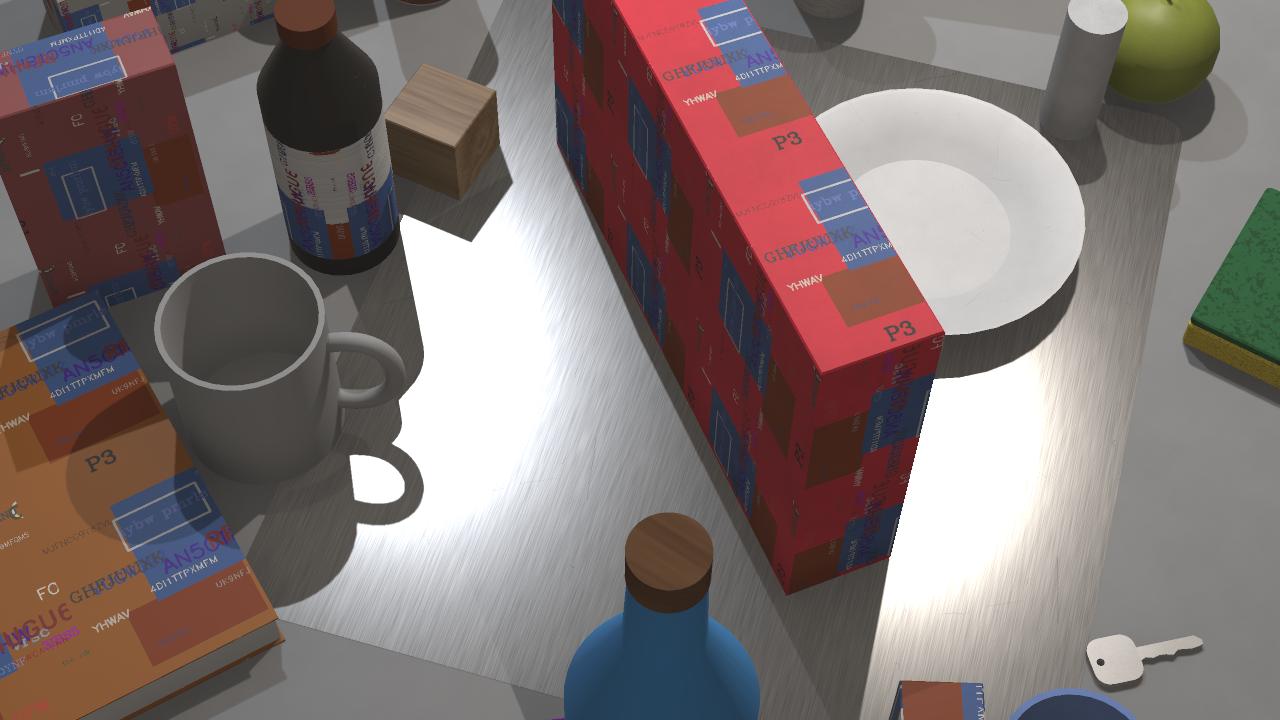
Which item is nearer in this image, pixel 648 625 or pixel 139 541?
pixel 648 625

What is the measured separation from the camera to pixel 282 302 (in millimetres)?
1031

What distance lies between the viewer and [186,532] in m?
0.99

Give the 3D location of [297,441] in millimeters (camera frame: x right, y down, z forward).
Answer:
(-174, 42, 1010)

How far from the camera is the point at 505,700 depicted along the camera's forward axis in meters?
0.96

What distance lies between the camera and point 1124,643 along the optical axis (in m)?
0.98

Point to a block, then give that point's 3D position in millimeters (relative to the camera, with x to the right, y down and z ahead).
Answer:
(442,130), at (-110, -128, 1105)

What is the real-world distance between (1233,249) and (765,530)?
0.32 meters

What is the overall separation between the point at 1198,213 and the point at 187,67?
0.60 m

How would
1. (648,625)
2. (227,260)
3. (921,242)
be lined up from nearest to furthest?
(648,625) < (227,260) < (921,242)

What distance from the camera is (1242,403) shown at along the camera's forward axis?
1.07 meters

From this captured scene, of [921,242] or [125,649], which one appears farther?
[921,242]

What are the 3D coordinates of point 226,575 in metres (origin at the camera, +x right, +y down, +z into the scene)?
(-0.203, 0.106, 0.973)

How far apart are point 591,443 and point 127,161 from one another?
0.28 m

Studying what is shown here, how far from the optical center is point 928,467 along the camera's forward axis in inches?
41.00

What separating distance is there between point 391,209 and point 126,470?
206mm

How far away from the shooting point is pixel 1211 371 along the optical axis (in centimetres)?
107.8

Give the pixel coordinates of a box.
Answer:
(104, 161)

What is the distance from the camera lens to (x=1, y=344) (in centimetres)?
104.8
